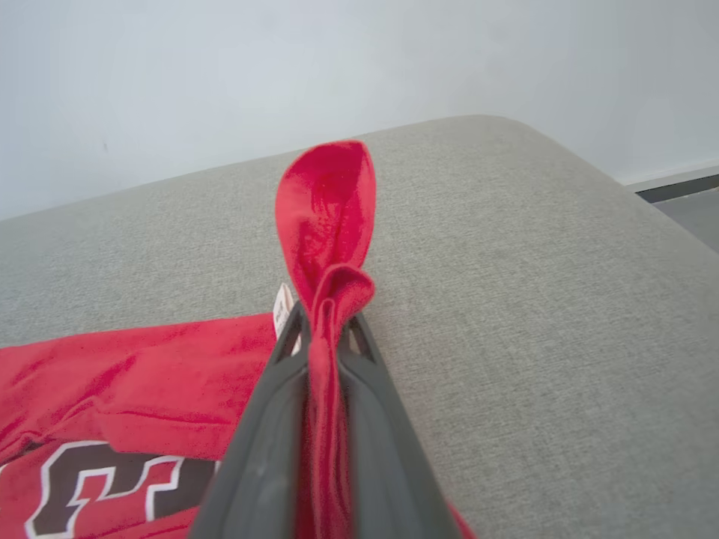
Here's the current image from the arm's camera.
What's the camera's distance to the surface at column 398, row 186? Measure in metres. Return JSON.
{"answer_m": 0.297}
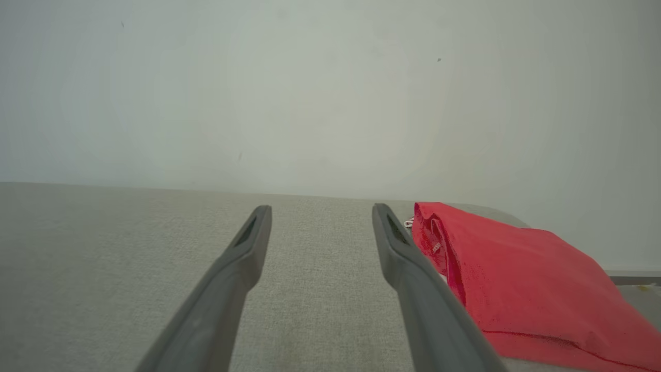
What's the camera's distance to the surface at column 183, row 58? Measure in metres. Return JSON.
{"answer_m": 0.455}
